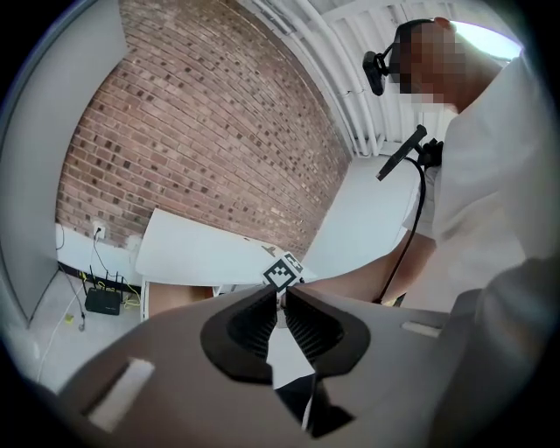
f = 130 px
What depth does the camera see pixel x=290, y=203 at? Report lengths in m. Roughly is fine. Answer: 1.5 metres
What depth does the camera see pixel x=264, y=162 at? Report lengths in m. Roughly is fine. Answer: 1.1 metres
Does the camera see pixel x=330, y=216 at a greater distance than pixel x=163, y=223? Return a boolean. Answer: true
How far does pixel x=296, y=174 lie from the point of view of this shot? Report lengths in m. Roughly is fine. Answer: 1.4 metres
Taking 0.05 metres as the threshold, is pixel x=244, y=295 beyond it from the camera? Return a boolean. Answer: true
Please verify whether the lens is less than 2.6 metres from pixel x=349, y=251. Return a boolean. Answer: true
